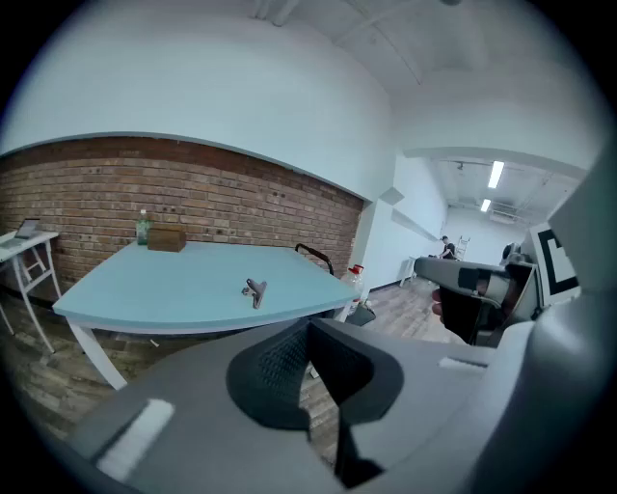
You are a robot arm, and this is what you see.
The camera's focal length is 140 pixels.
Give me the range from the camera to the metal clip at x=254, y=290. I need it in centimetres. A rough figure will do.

Depth: 49 cm.

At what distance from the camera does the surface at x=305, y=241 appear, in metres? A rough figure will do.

Depth: 1.38 m.

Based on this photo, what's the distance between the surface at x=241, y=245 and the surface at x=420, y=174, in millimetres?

Around 3096 mm, point to point.

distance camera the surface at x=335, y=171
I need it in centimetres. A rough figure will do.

118 cm, roughly.

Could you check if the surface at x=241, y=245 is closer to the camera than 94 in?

Yes.

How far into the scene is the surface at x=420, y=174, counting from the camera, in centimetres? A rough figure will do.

The depth is 212 cm.

